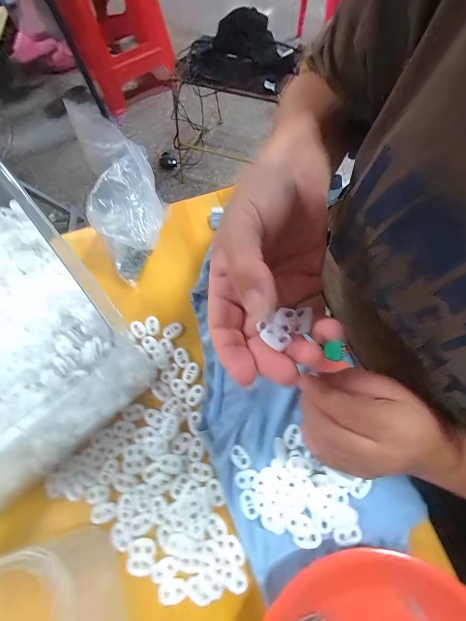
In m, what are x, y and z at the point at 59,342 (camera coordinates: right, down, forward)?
(-0.171, 0.031, 0.255)

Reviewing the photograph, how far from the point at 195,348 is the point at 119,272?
130mm

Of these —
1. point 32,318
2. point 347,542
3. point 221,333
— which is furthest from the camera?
point 32,318

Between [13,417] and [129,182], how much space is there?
0.25 m

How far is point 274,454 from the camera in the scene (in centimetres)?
24.4

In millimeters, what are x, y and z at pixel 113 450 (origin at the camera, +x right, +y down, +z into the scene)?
(-116, 136, 251)

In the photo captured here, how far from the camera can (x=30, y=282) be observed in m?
0.28

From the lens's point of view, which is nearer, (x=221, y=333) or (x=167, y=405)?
(x=221, y=333)

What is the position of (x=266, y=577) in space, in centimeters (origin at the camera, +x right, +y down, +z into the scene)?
(2.7, 21.3, 20.7)

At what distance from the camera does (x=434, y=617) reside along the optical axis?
0.630 ft

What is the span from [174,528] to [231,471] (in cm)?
6.6

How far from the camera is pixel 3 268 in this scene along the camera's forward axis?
280 millimetres

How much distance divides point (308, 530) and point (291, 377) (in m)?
0.18

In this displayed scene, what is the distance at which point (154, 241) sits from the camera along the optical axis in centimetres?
27.7

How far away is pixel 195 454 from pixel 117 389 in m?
0.10

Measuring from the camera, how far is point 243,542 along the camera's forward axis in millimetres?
220

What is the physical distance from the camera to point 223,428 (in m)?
0.25

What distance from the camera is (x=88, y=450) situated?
0.820 feet

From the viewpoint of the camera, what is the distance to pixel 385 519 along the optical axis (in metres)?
0.22

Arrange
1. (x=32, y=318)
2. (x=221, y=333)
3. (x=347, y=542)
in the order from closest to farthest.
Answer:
(x=221, y=333), (x=347, y=542), (x=32, y=318)

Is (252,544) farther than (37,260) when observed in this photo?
No

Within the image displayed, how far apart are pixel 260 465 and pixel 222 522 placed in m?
0.06

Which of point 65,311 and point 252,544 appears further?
point 65,311
